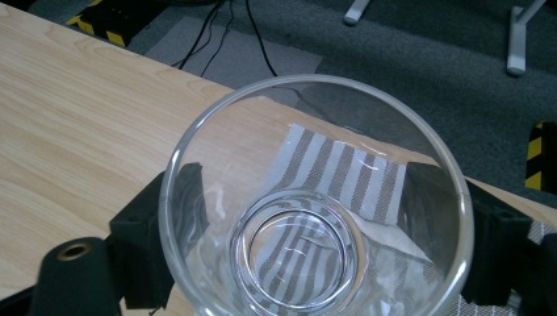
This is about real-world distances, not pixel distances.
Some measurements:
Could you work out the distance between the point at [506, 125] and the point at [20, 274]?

1474mm.

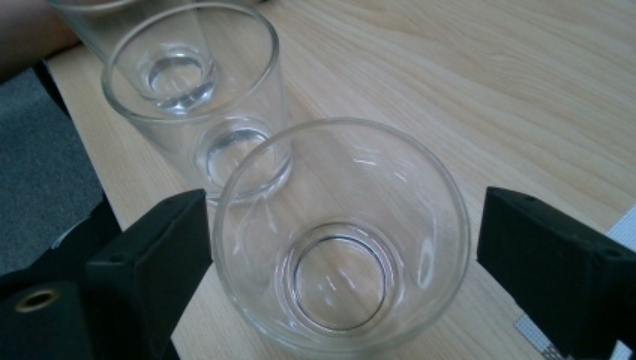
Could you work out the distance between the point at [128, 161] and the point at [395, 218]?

175mm.

